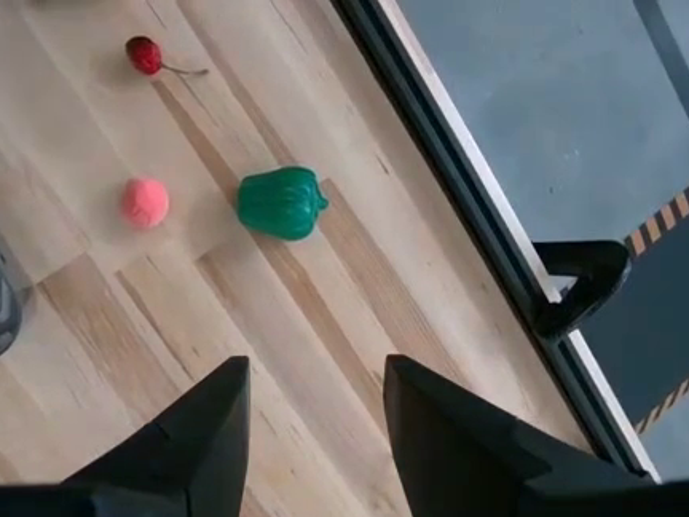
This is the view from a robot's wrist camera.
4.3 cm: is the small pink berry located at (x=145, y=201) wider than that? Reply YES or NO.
NO
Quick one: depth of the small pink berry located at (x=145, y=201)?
32.1 cm
